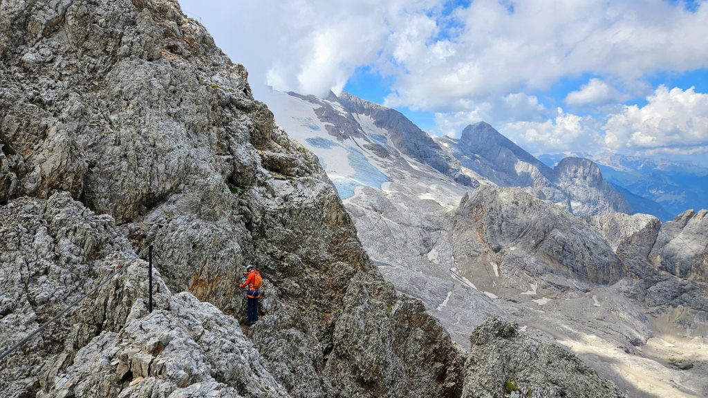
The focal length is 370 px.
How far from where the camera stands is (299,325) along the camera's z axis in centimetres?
1783

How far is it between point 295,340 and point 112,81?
1489cm

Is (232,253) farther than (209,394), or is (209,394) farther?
(232,253)

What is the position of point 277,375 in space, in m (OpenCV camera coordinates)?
(-3.12, 7.22, 14.98)

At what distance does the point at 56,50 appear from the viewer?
16.3 metres

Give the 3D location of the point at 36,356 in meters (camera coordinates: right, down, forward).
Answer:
(-8.65, 4.31, 10.01)

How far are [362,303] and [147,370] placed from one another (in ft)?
41.3

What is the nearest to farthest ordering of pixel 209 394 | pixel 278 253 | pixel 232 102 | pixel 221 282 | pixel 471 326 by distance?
pixel 209 394
pixel 221 282
pixel 278 253
pixel 232 102
pixel 471 326

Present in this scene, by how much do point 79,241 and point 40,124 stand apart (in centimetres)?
517

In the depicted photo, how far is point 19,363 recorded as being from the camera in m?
9.78

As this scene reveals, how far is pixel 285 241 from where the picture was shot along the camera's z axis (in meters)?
19.8

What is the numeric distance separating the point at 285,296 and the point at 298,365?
351 centimetres

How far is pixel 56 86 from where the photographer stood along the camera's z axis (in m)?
15.3

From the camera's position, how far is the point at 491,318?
63.9 feet

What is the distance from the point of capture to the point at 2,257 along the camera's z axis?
1116 centimetres

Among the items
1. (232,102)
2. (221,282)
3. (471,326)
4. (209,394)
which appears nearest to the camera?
(209,394)

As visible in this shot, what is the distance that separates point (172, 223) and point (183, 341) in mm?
8144

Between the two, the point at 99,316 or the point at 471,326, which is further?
the point at 471,326

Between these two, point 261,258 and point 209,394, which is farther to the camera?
point 261,258

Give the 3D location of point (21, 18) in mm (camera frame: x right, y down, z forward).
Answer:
(-14114, -7681, 15586)

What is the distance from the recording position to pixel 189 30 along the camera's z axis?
25.1 meters

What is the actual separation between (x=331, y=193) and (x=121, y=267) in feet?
42.5

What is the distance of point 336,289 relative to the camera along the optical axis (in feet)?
67.0
